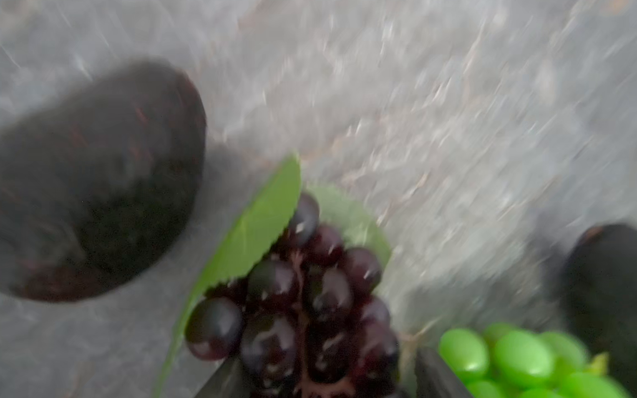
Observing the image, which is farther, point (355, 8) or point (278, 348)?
point (355, 8)

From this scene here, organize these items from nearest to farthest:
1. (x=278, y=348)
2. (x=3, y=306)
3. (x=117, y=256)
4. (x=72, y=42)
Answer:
(x=278, y=348)
(x=117, y=256)
(x=3, y=306)
(x=72, y=42)

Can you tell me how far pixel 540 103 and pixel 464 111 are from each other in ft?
0.15

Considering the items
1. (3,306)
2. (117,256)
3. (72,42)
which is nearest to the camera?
(117,256)

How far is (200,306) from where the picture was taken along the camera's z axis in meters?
0.08

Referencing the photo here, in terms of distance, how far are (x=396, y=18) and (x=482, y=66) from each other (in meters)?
0.06

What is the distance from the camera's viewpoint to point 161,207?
4.08 inches

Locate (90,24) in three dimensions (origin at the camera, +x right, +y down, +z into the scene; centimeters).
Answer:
(-12.1, -8.6, 15.2)

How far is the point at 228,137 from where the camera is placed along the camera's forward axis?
145mm

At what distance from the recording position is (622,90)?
0.16 metres

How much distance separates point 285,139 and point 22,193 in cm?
9.8

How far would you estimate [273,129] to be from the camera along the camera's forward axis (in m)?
0.15

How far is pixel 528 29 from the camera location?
167 millimetres

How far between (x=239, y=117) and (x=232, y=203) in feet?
0.14

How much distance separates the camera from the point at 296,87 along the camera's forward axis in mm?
152

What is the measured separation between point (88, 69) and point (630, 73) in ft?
1.00

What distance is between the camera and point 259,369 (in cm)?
7.2

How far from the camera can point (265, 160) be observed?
144 mm

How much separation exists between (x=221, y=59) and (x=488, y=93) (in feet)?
0.49

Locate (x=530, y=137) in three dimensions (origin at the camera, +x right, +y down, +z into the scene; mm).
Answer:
(118, -32, 154)

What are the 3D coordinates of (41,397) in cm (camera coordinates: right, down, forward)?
(-12.0, 8.1, 12.1)

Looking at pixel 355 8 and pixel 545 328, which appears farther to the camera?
pixel 355 8

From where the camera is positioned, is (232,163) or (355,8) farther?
(355,8)
